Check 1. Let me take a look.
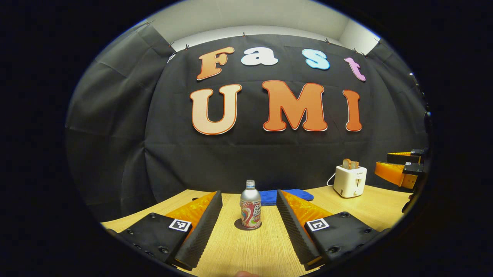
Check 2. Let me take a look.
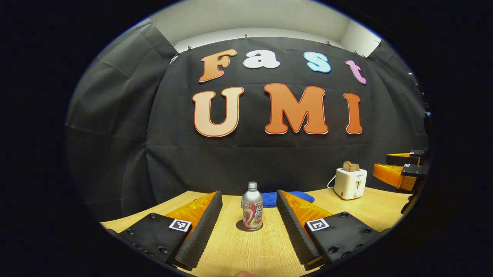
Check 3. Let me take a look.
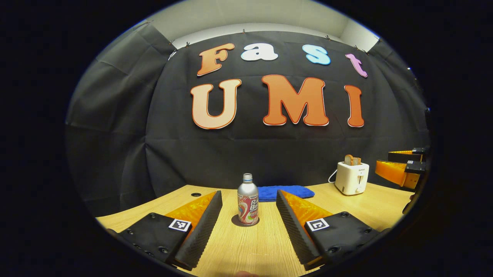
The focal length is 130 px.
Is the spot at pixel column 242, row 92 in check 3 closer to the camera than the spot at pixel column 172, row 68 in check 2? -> Yes
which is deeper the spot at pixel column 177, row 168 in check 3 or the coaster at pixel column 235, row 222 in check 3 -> The spot at pixel column 177, row 168 in check 3
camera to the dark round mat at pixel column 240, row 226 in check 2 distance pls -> About 33.6 centimeters
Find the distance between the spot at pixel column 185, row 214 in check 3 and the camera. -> About 8.3 centimeters
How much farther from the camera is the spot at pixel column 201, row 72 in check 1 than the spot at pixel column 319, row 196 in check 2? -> 16.9 centimeters
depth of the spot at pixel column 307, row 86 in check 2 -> About 61.6 centimeters
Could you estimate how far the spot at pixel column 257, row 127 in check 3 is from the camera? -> About 62.2 centimeters
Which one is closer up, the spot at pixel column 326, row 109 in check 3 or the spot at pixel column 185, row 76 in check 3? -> The spot at pixel column 326, row 109 in check 3
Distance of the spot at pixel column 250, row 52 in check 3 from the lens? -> About 61.6 centimeters
